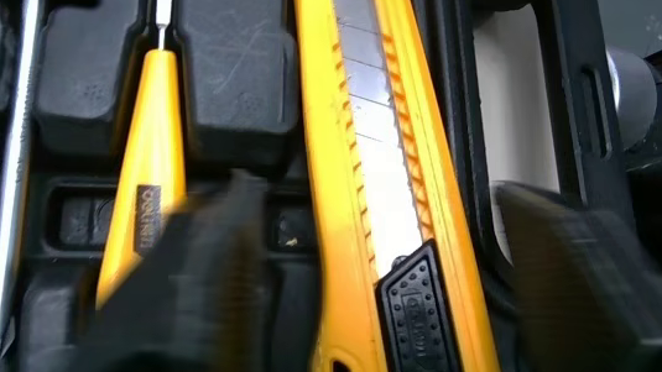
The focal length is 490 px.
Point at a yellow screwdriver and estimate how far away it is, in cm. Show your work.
Position in the image: (152, 187)
Edges: (126, 148), (183, 160)
Apparent size = sqrt((183 - 126)**2 + (160 - 148)**2) = 58 px
Actual size ~ 1.2 cm
Distance = focal length * actual size / apparent size = 490 * 1.2 / 58 = 10.1 cm
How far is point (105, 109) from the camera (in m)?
0.101
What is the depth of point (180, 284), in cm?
6.2
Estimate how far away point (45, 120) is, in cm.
9.8
